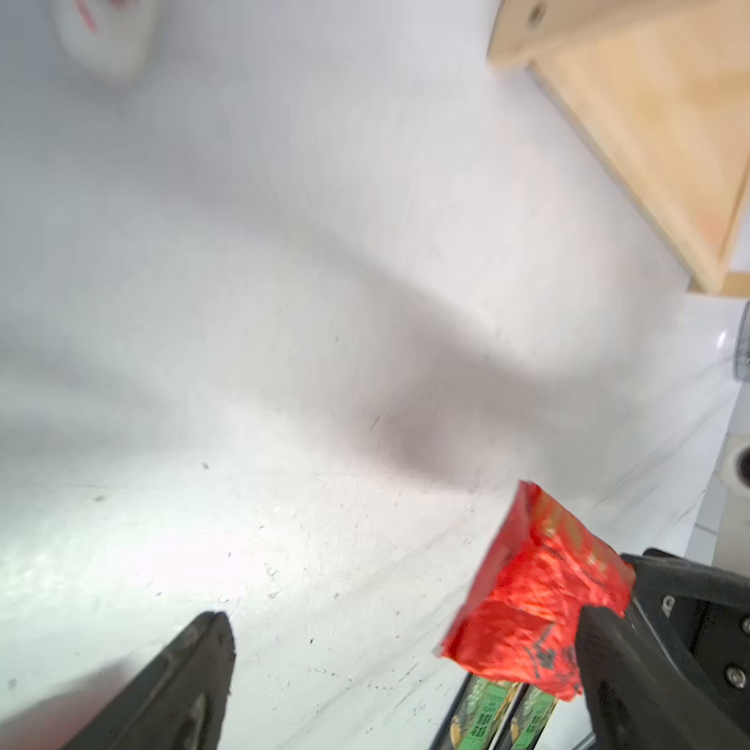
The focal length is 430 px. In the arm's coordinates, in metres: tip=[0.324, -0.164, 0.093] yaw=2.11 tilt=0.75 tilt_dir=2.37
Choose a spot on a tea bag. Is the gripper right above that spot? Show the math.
Tea bag: pixel (541, 596)
Going straight down, the gripper lands at: (251, 492)
Error right in the picture ≈ 0.055 m
Error up in the picture ≈ -0.020 m
Picture right, in the arm's axes = (cos(yaw), sin(yaw)) = (cos(2.11), sin(2.11)) = (-0.513, 0.858)
Picture up, in the arm's axes = (-sin(yaw), cos(yaw)) = (-0.858, -0.513)
Move = error right * picture right + error up * picture up = 0.055 * (-0.513, 0.858) + (-0.020) * (-0.858, -0.513) = (-0.011, 0.057) m
New position = tip + move = (0.324, -0.164) + (-0.011, 0.057) = (0.313, -0.107) m
Distance to move = sqrt((-0.011)^2 + 0.057^2) = 0.058 m
Lined up (within 0.02 m)? 0.058 >= 0.02, so no
